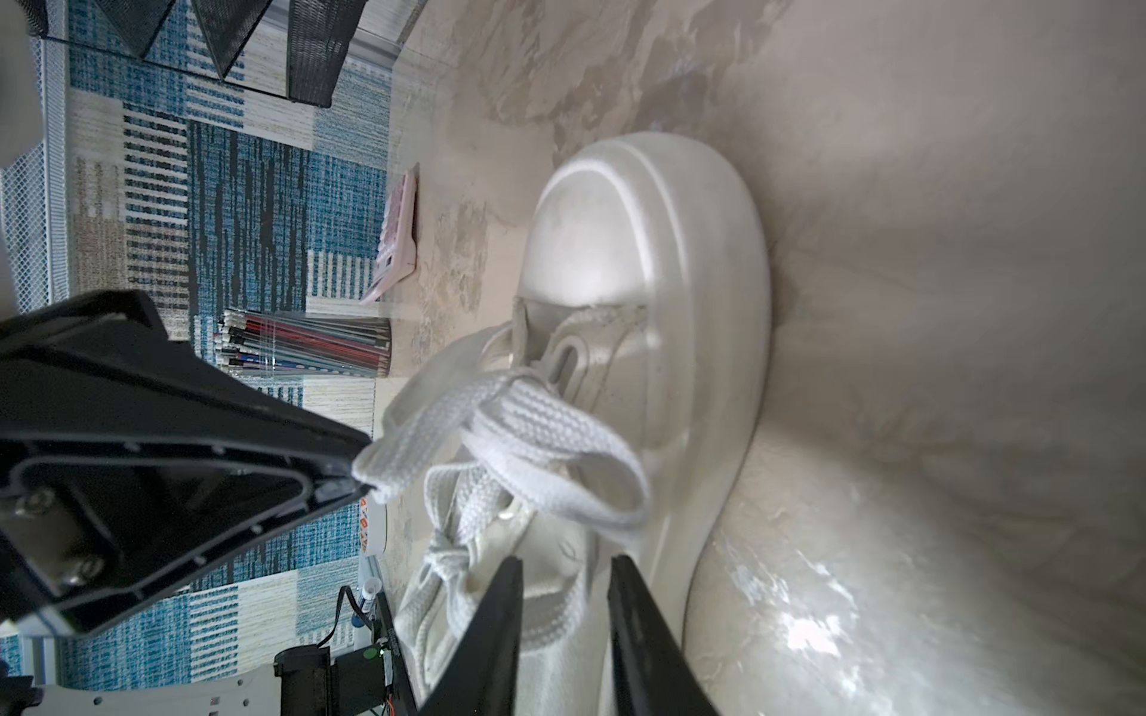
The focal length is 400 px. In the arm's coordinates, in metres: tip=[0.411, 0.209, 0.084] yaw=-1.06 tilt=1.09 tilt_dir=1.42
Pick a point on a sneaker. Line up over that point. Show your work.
Sneaker: pixel (598, 401)
Spot straight below the gripper: (663, 552)
Gap right in the picture ~ -0.002 m
Gap up in the picture ~ 0.040 m
Picture right, in the arm's axes = (cos(yaw), sin(yaw)) = (cos(-1.06), sin(-1.06)) = (0.489, -0.872)
Picture up, in the arm's axes = (-sin(yaw), cos(yaw)) = (0.872, 0.489)
Move = gap right * picture right + gap up * picture up = -0.002 * (0.489, -0.872) + 0.040 * (0.872, 0.489) = (0.034, 0.021) m
Target = tip + move = (0.411, 0.209) + (0.034, 0.021) = (0.445, 0.230) m
Distance to move = sqrt(0.034**2 + 0.021**2) = 0.040 m
Lined up before moving (within 0.02 m)? 0.040 >= 0.02, so no
